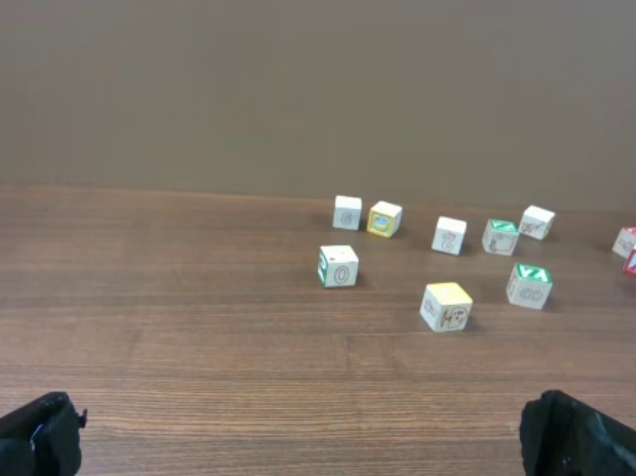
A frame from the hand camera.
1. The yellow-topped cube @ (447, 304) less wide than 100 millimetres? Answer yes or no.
Yes.
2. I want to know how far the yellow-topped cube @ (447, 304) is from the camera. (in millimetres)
391 millimetres.
